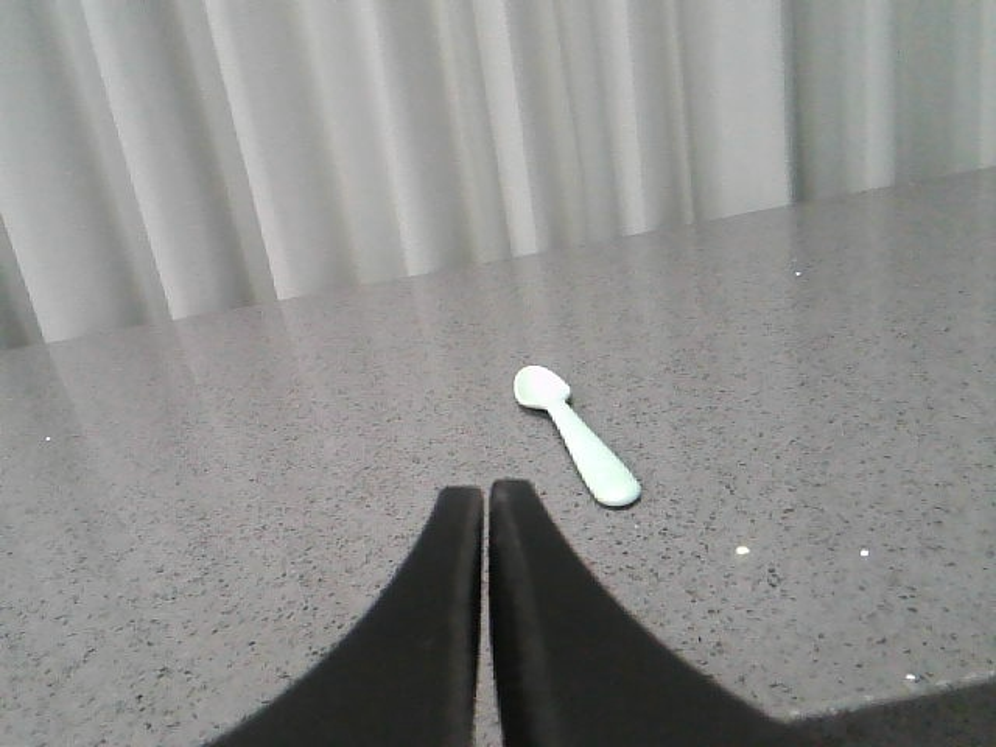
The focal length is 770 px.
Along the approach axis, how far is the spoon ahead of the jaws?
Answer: I'd say 32.7 cm.
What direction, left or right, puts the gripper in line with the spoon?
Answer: It's right for the spoon.
